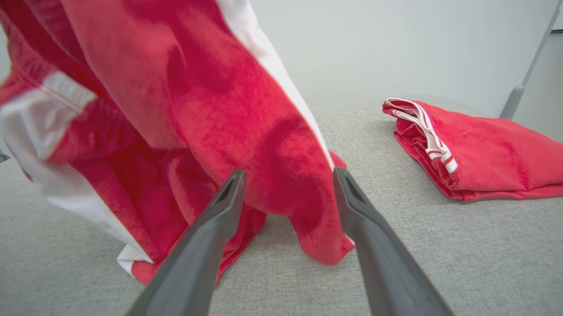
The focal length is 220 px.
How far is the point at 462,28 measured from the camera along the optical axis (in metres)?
0.600

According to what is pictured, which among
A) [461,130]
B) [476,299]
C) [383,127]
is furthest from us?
[383,127]

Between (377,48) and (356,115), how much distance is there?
0.384 m

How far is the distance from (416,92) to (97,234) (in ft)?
2.816

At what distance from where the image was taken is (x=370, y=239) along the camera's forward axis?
71 mm

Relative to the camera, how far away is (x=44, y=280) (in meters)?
0.196

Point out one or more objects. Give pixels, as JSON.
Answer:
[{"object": "shorts", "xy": [219, 109]}]

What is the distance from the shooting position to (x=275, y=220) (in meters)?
0.218

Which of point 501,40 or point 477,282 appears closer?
point 477,282

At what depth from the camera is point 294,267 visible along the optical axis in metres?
0.181

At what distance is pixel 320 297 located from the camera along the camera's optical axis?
0.163m

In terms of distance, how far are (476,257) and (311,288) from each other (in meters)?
0.137

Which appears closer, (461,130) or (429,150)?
(429,150)

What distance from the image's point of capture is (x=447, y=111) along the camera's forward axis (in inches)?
11.07

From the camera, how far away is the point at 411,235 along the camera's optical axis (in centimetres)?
19.0

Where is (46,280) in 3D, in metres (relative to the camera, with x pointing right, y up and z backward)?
(-0.227, -0.121, -0.195)

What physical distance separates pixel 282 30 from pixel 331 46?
148 mm

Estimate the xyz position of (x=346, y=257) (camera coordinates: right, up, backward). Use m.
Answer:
(0.056, -0.085, -0.182)
